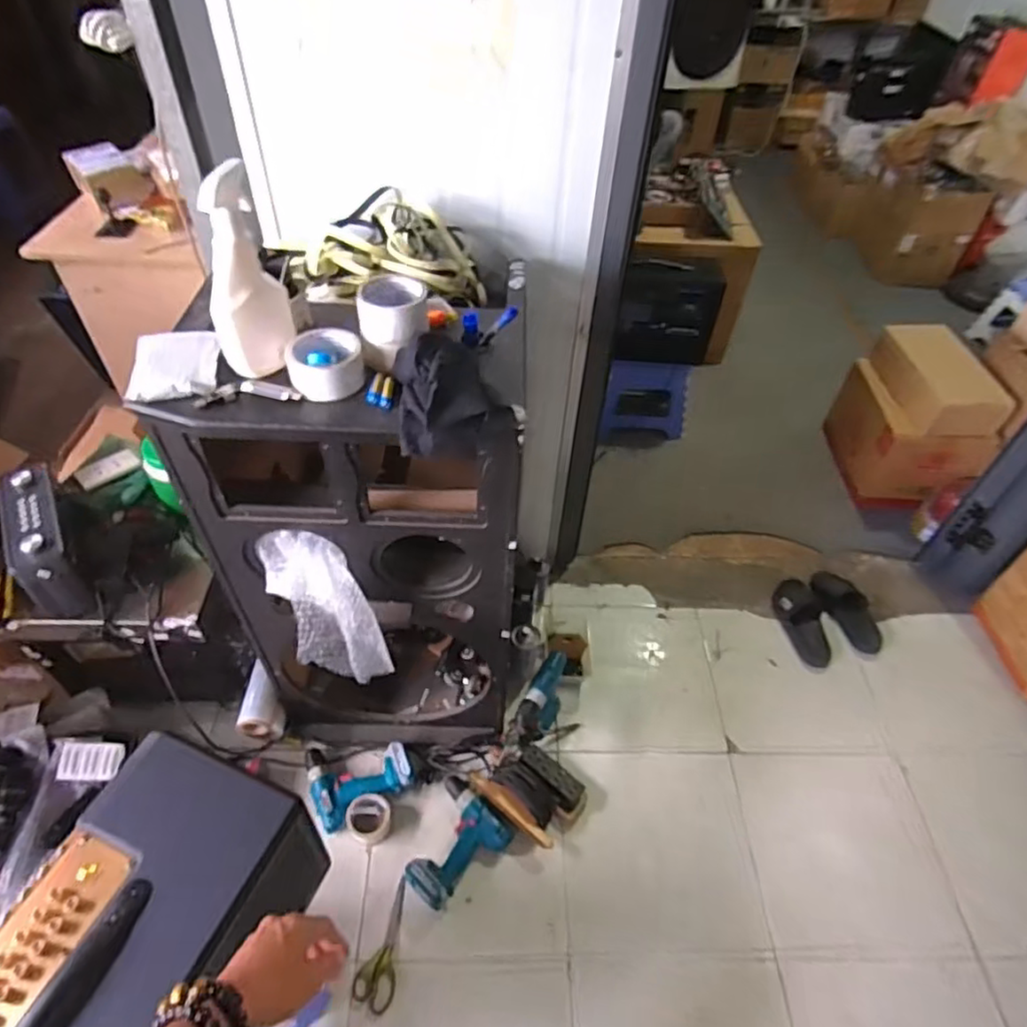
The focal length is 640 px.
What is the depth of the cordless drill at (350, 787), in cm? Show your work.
Edge pixels: (309, 799), (414, 776)
Actual size ≈ 23.3 cm
Size in the image = √((414 - 309)² + (799 - 776)²) = 107 px
Distance from the camera = focal length × actual size / size in the image = 640 × 23.3 / 107 = 139.4 cm
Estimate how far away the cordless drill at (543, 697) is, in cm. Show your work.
Edge pixels: (564, 653), (520, 743)
Actual size ≈ 22.6 cm
Size in the image = √((564 - 520)² + (743 - 653)²) = 100 px
Distance from the camera = focal length × actual size / size in the image = 640 × 22.6 / 100 = 144.6 cm
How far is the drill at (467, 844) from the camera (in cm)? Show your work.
Edge pixels: (407, 885), (489, 804)
Actual size ≈ 22.9 cm
Size in the image = √((489 - 407)² + (885 - 804)²) = 115 px
Distance from the camera = focal length × actual size / size in the image = 640 × 22.9 / 115 = 127.4 cm
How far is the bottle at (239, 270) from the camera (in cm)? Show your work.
Edge pixels: (209, 173), (271, 375)
Actual size ≈ 24.4 cm
Size in the image = √((271 - 209)² + (375 - 173)²) = 211 px
Distance from the camera = focal length × actual size / size in the image = 640 × 24.4 / 211 = 74.0 cm
